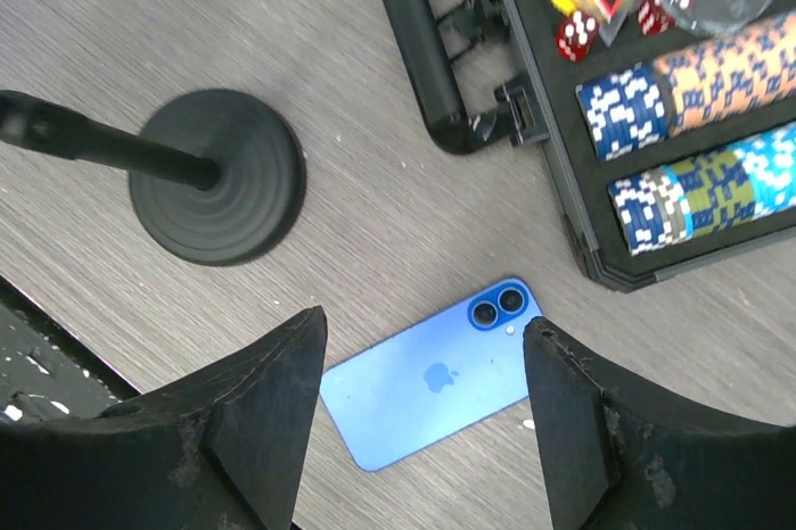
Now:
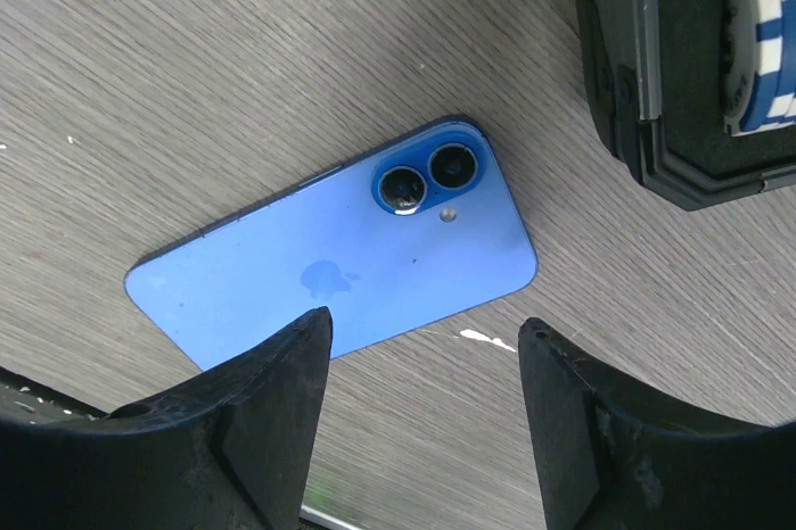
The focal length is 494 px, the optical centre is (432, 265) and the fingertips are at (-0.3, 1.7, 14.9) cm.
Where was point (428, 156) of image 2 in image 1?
[498, 295]
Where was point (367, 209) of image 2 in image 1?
[464, 329]
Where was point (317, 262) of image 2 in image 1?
[434, 364]
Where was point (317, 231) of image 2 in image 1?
[435, 344]
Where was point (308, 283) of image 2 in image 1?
[427, 379]
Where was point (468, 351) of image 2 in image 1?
[530, 440]
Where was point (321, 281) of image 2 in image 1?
[436, 377]
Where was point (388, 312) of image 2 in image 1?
[474, 399]
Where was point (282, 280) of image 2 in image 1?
[412, 377]
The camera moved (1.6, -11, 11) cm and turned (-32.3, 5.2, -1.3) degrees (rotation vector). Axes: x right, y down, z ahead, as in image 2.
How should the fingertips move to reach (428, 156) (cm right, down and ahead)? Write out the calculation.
Same point in image 1: (498, 295)
Lens distortion: small
Without the rotation = (498, 295) rotated by (32.3, -5.2, 1.3) degrees = (460, -5)
Disparity in y = -5 - 156 = -161 px
Pixels from centre = -5 - 265 = -270 px
Depth = (focal length × move down - pixels from centre × move ahead) / disparity = (494 × (-11) - (-270) × 11) / (-161) = (-5434 - (-2970)) / (-161) = -2464 / (-161) = 15.3 cm
Right of the camera = (x - centre x) × depth / focal length = (428 - 432) × 15.3 / 494 = -0.1 cm
Down from the camera = (y - centre y) × depth / focal length = (156 - 265) × 15.3 / 494 = -3.4 cm
From the fingertips = (right, down, depth) - fingertips = (-0.1, -3.4, 15.3) - (-0.3, 1.7, 14.9) = (0.2, -5.1, 0.4) cm
Would closing now pinch that exact spot? no
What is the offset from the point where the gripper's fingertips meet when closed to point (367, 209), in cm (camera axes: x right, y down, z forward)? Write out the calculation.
Same point in image 1: (464, 329)
Lens distortion: small
Without the rotation = (464, 329) rotated by (32.3, -5.2, 1.3) degrees = (421, 36)
Disparity in y = 36 - 209 = -173 px
Pixels from centre = 36 - 265 = -229 px
Depth = (focal length × move down - pixels from centre × move ahead) / disparity = (494 × (-11) - (-229) × 11) / (-173) = (-5434 - (-2519)) / (-173) = -2915 / (-173) = 16.8 cm
Right of the camera = (x - centre x) × depth / focal length = (367 - 432) × 16.8 / 494 = -2.2 cm
Down from the camera = (y - centre y) × depth / focal length = (209 - 265) × 16.8 / 494 = -1.9 cm
From the fingertips = (right, down, depth) - fingertips = (-2.2, -1.9, 16.8) - (-0.3, 1.7, 14.9) = (-1.9, -3.6, 1.9) cm
Would closing now pinch that exact spot? no
